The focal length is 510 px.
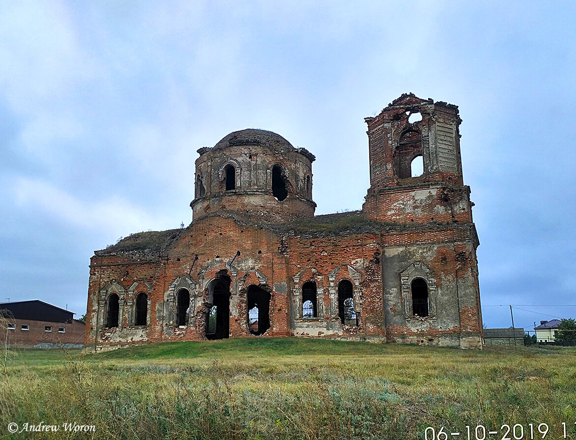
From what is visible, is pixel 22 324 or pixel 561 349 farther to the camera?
pixel 22 324

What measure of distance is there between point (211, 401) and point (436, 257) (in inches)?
664

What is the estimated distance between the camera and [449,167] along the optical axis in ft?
75.9

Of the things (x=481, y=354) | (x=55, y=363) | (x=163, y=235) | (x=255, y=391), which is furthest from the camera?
(x=163, y=235)

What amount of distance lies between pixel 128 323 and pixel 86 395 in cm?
2043

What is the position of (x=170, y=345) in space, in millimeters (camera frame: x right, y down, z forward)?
(-4974, 5306, 21391)

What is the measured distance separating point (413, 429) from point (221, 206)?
22007 millimetres

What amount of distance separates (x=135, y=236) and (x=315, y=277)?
12.1m

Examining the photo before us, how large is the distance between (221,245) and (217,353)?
6794mm

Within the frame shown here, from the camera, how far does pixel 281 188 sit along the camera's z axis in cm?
2903

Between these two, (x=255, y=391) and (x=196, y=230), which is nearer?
(x=255, y=391)

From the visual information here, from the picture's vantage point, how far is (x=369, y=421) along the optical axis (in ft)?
17.4

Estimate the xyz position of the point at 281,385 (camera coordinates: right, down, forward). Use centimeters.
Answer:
(-11, 254, 775)

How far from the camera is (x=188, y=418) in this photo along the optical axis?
5343mm

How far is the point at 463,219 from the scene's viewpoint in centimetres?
2196

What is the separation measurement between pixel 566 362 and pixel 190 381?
9719mm

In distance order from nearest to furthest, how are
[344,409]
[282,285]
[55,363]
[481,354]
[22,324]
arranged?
1. [344,409]
2. [55,363]
3. [481,354]
4. [282,285]
5. [22,324]

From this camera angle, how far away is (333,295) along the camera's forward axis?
21779mm

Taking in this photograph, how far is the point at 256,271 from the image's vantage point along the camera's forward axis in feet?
75.5

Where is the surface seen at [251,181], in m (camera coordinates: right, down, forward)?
(-1.93, -2.01, 26.64)

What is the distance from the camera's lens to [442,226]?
2120 cm

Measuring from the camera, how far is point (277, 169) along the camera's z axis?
2813cm

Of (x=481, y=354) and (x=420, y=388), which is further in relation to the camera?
(x=481, y=354)
